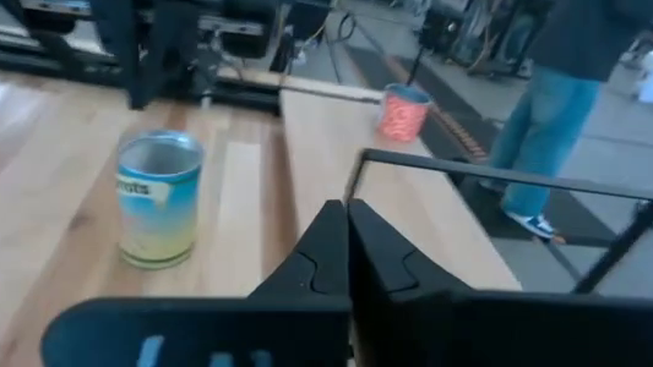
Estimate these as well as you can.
The camera sees the shelf seen at [375, 174] at a depth of 45.9 cm.
The image puts the reddish can seen at [404, 113] at a depth of 53.2 cm.
Width-wise, the reddish can seen at [404, 113] comes in at 5.9 cm.
